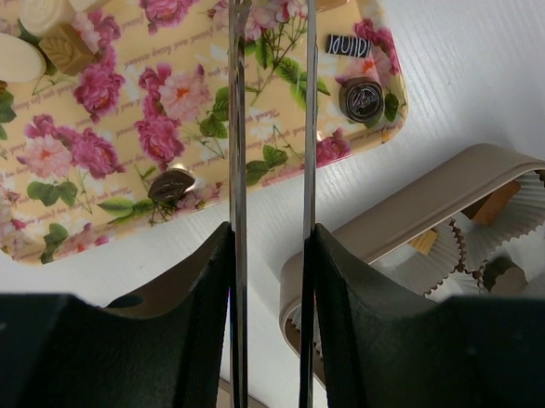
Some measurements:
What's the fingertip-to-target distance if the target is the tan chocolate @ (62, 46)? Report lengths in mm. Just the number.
171
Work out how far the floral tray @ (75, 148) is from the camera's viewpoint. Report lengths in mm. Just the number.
246
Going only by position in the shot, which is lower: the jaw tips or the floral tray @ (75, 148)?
the jaw tips
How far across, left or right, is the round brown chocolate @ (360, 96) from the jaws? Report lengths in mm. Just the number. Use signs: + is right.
53
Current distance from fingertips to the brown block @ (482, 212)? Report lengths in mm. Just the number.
157
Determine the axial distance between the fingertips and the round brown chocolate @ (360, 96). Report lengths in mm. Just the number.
101
